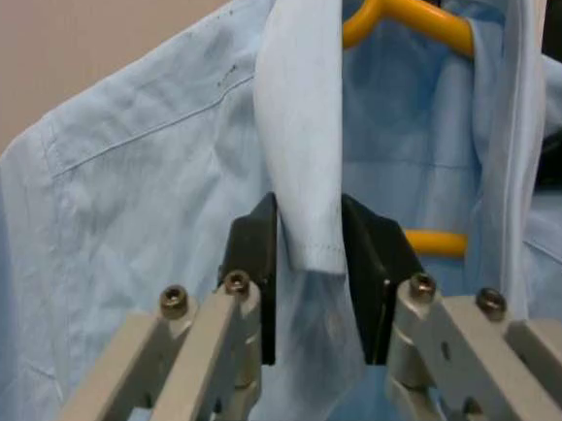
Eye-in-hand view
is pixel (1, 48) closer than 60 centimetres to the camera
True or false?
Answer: true
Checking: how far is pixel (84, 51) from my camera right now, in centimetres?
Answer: 49.0 centimetres
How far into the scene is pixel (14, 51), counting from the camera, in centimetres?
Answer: 42.4 centimetres
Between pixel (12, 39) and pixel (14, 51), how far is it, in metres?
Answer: 0.012 metres
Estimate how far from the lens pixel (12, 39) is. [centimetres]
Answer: 42.3 centimetres
